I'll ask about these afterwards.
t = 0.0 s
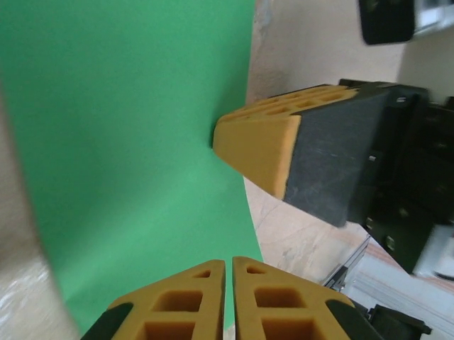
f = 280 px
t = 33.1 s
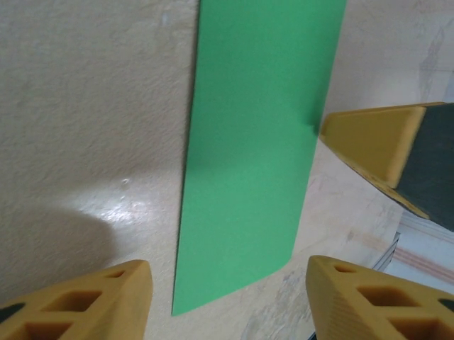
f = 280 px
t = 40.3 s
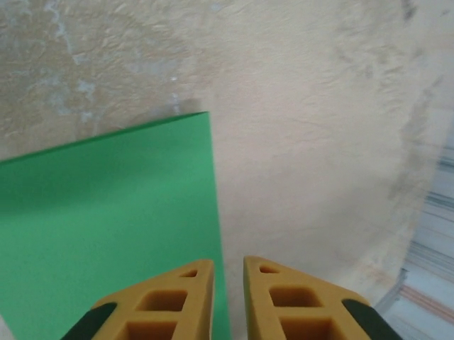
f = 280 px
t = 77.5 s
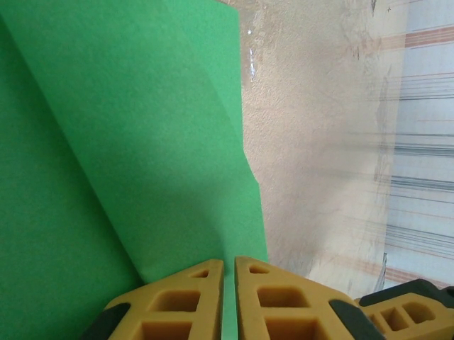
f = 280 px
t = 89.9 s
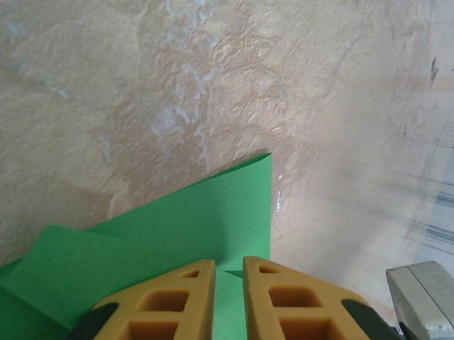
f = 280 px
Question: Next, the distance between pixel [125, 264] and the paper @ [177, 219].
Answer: 1.8 cm

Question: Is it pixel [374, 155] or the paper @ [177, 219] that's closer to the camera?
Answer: The paper @ [177, 219]

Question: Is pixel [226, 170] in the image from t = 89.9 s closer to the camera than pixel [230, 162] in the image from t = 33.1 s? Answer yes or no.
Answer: Yes

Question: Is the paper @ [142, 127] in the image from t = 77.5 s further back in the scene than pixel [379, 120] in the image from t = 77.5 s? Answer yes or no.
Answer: No

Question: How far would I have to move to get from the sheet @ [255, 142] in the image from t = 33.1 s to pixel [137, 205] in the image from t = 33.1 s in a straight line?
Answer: 6.5 cm

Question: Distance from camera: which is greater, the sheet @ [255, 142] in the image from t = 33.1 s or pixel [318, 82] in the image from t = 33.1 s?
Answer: Pixel [318, 82] in the image from t = 33.1 s

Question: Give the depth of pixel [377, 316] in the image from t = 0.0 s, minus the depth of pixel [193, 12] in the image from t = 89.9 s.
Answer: 33.8 cm

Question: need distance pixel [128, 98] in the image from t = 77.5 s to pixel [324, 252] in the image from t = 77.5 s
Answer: 20.8 cm

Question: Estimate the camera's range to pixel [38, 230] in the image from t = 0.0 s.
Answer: 8.3 cm

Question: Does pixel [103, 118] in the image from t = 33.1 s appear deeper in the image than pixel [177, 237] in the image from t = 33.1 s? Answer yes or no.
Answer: No

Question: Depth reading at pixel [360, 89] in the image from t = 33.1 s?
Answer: 21.0 cm

